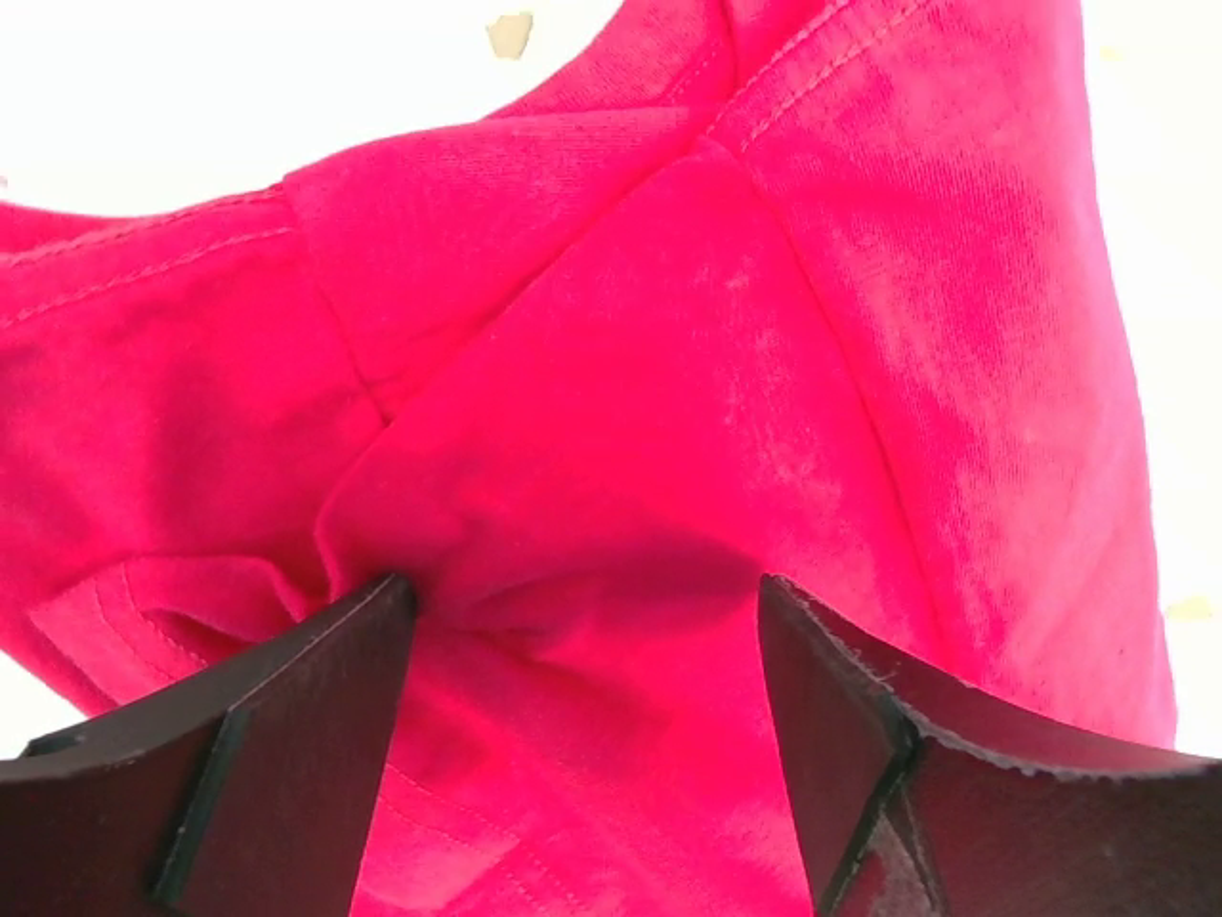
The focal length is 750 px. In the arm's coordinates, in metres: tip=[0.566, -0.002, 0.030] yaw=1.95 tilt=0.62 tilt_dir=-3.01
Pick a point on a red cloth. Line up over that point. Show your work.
Red cloth: pixel (749, 304)
Spot straight below the gripper: (582, 587)
Gap right in the image ≈ 0.029 m
Gap up in the image ≈ 0.055 m
Image right, in the arm's axes = (cos(yaw), sin(yaw)) = (cos(1.95), sin(1.95)) = (-0.370, 0.929)
Image up, in the arm's axes = (-sin(yaw), cos(yaw)) = (-0.929, -0.370)
Move = gap right · image right + gap up · image up = 0.029 · (-0.370, 0.929) + 0.055 · (-0.929, -0.370) = (-0.062, 0.007) m
Target = tip + move = (0.566, -0.002) + (-0.062, 0.007) = (0.504, 0.005) m
Length of the move = √((-0.062)² + 0.007²) = 0.062 m
Already lined up (within 0.02 m)? 0.062 ≥ 0.02, so no
